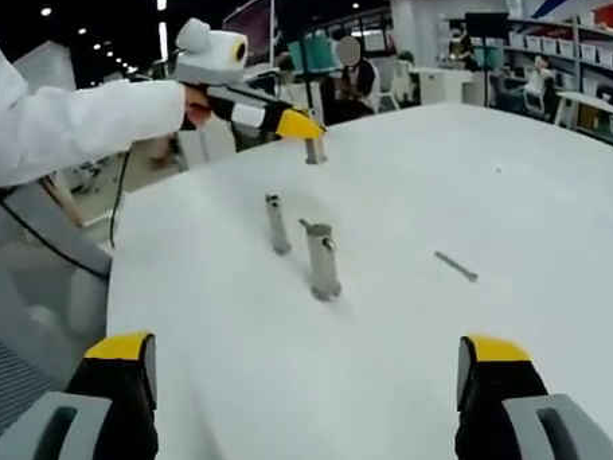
How far back from the lens is the spot at column 511, row 166? -> 41.2 cm
How far back from the lens is the spot at column 364, row 284? -> 24.8 cm
How far back from the lens is the spot at column 375, row 223? -> 32.8 cm
How far back from the lens is the spot at column 280, row 156? -> 58.8 cm
How far back from the lens is the spot at column 414, row 363? -> 17.3 cm
How far back from the lens is the spot at column 469, row 207? -> 32.4 cm
Estimate the distance from the camera to the spot at column 200, row 307. -> 24.8 cm
